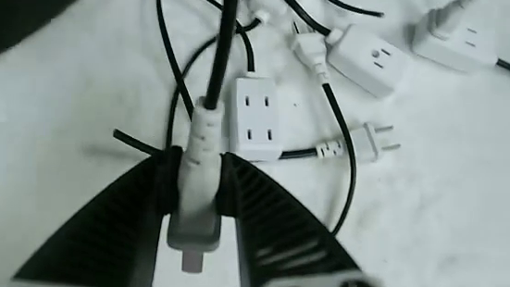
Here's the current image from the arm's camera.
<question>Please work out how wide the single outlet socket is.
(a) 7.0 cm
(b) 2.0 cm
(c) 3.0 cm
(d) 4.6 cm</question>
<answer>d</answer>
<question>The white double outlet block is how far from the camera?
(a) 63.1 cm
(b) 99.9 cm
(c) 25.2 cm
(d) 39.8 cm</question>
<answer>c</answer>
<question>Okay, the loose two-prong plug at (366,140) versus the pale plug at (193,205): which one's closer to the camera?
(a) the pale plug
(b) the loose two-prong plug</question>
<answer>a</answer>
